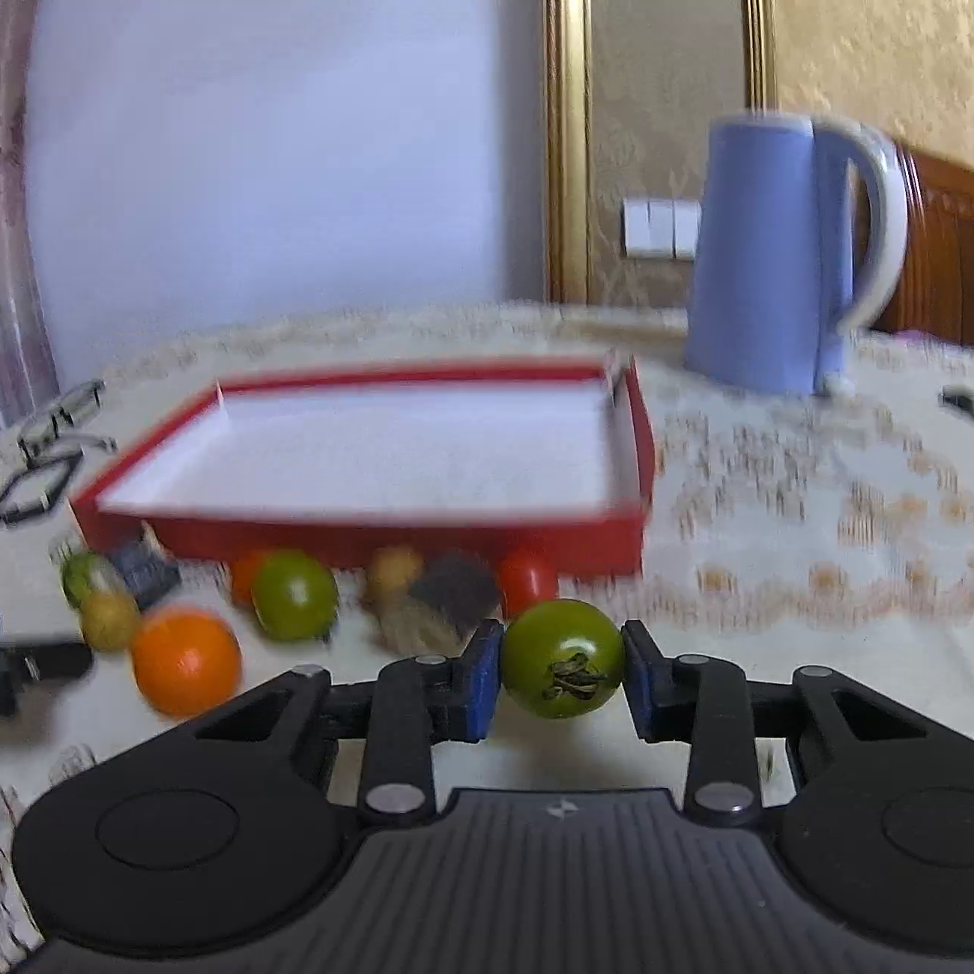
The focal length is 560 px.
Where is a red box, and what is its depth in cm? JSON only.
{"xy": [536, 455], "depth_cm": 31.9}
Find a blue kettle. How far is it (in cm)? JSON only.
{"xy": [777, 302], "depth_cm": 38.3}
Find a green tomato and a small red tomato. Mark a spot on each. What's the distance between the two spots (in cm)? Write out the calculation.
Green tomato: pixel (560, 650), depth ≈ 11.7 cm
Small red tomato: pixel (527, 580), depth ≈ 20.0 cm
Gap in the image plane ≈ 1.2 cm
Depth gap = 20.0 - 11.7 = 8.3 cm
Distance = √(gap in the image plane² + depth gap²) = √(1.2² + 8.3²) = 8.4 cm
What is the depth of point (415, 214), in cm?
88.6
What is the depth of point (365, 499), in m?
0.282
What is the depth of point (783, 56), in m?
0.730
